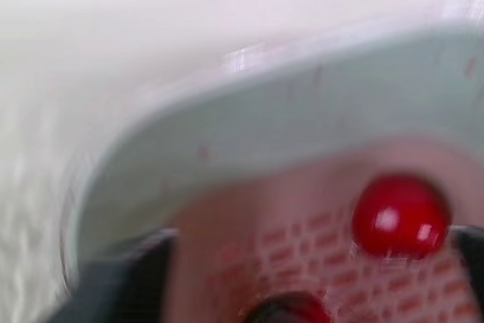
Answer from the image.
Compared to 20 millimetres, is the red cherry seen at (400, 217) wider?
=> Yes.
